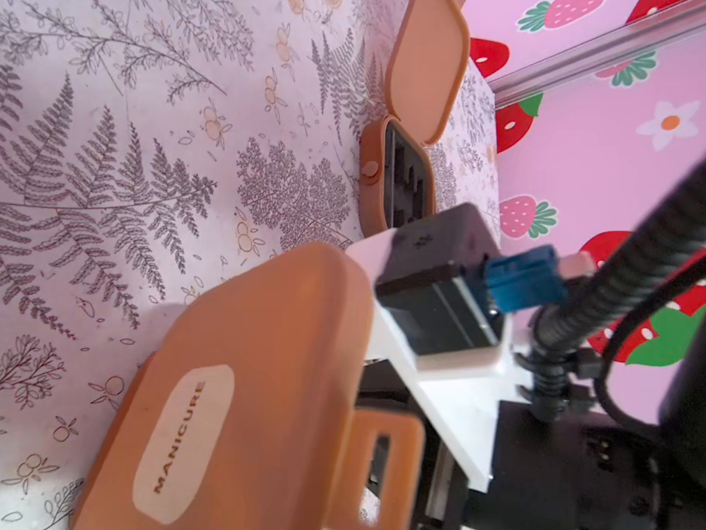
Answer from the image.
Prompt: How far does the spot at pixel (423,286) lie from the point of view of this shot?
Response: about 4.2 in

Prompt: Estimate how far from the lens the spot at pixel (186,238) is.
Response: about 7.8 in

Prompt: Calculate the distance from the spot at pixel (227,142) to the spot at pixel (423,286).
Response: about 6.6 in

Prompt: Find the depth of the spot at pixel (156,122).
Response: about 7.6 in

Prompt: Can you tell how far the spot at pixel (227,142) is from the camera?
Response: about 9.1 in

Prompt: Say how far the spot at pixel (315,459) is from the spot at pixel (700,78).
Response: about 32.3 in

